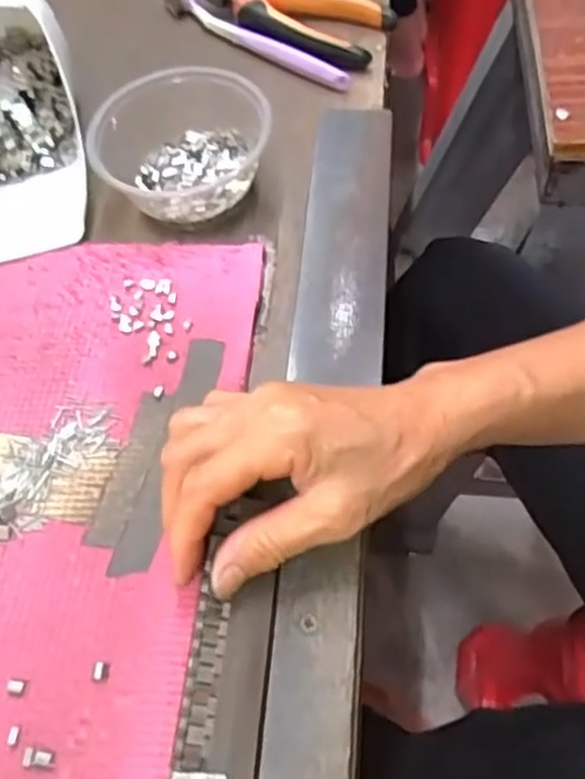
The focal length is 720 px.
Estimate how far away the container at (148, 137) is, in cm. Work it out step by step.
Endpoints: (86, 136), (270, 136)
Physical span ≈ 11.4 cm
Span in pixels = 270 - 86 = 184 px
Depth = focal length · physical span / span in pixels = 720 · 11.4 / 184 = 44.6 cm
